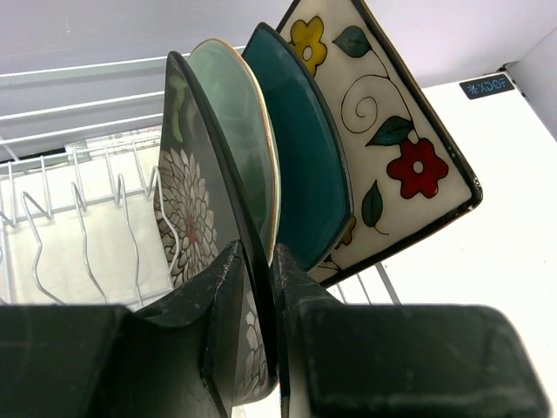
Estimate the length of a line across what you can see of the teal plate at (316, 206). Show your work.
Physical size ≈ 15.5 cm
Edge pixels: (281, 37), (323, 258)
Size in the image = sqrt((323 - 281)^2 + (258 - 37)^2) = 225 px
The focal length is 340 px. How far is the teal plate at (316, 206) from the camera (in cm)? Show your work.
Distance from the camera = focal length * physical size / size in the image = 340 * 15.5 / 225 = 23.4 cm
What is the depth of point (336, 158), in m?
0.21
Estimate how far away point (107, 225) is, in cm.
34.3
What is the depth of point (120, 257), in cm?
33.4
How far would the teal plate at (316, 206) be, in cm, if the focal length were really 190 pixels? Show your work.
Distance from the camera = focal length * physical size / size in the image = 190 * 15.5 / 225 = 13.1 cm
